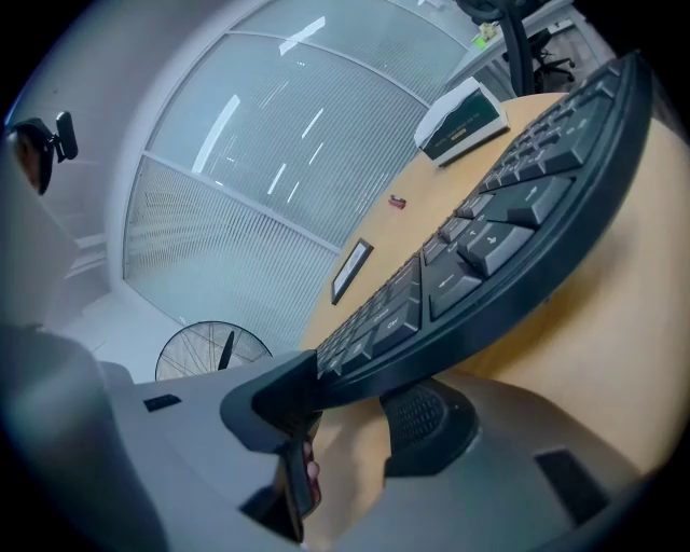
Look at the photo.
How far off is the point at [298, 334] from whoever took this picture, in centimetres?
Depth: 102.3 cm.
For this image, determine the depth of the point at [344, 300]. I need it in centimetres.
Close to 42.4 cm.
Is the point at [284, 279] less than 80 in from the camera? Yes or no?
yes
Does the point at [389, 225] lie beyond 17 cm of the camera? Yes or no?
yes
